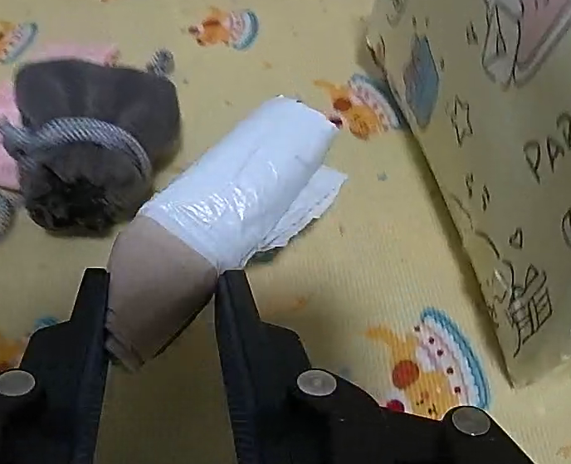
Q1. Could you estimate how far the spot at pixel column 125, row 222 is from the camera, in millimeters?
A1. Around 165 mm

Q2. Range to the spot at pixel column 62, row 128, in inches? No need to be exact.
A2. Around 5 in

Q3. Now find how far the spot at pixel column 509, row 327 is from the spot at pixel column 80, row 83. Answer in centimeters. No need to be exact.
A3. Around 15 cm

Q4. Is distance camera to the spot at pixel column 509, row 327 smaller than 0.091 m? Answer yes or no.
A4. No

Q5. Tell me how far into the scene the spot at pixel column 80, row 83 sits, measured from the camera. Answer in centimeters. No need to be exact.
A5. Around 15 cm

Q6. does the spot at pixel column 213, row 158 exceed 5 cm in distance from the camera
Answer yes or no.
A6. Yes

